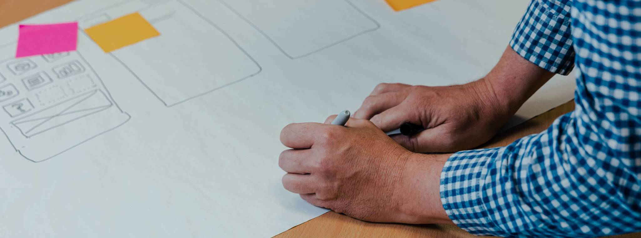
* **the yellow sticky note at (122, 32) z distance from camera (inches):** 32.5
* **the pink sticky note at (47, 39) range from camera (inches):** 32.0
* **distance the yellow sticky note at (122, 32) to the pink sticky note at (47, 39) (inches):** 3.3
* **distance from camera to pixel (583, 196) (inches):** 20.5
